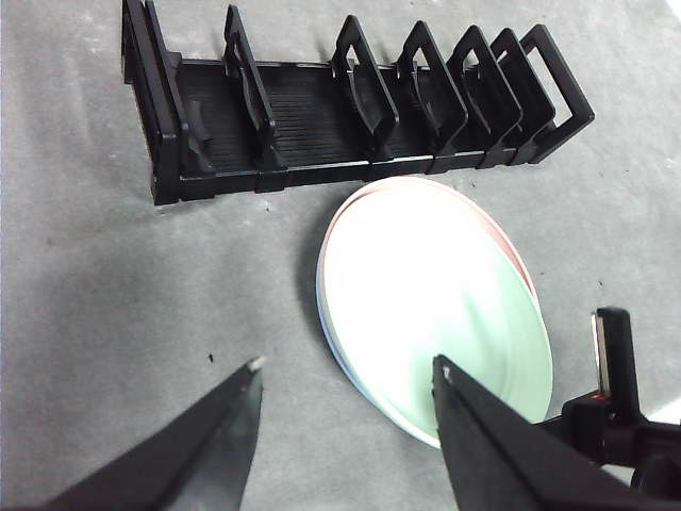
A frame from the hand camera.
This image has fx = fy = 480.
- How far does the green plate at <436, 308> sit to either side of the jaws (cm)? No need to be exact. Format: JSON Positive means left.
- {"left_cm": -7}
- Gripper-frame vertical error to the black plate rack at <352, 118> (cm)? No need to be exact. Format: JSON Positive means down.
- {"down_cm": -3}
- How far ahead of the fingertips is the green plate at <436, 308>, measured along the gripper's pointing direction (cm)? No need to be exact. Format: JSON
- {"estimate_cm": 26}
